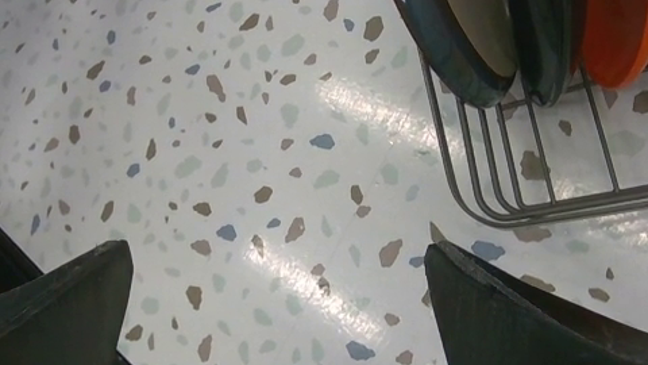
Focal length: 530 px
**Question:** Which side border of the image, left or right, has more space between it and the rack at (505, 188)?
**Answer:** left

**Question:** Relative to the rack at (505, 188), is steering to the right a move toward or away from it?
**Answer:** toward

